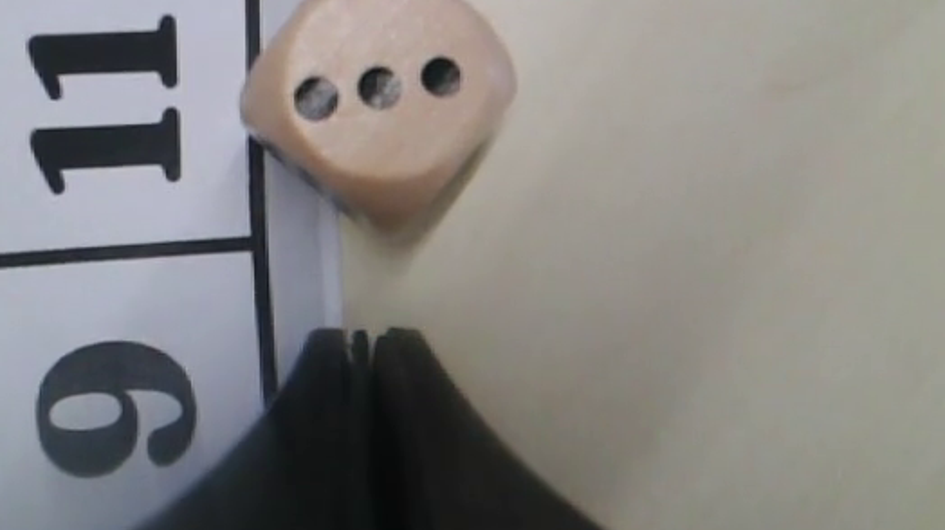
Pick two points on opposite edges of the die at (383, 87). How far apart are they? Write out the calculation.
Physical size ≈ 2.8 cm
Edges: (293, 16), (472, 158)
Apparent size = √((472 - 293)² + (158 - 16)²) = 228 px
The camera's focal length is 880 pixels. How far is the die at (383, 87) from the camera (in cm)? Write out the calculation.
Distance from the camera = focal length × physical size / apparent size = 880 × 2.8 / 228 = 10.8 cm
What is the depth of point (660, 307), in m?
0.134
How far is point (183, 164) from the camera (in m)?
0.134
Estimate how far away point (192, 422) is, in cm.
13.1
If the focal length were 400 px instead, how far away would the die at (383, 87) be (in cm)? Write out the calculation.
Distance from the camera = focal length × physical size / apparent size = 400 × 2.8 / 228 = 4.9 cm
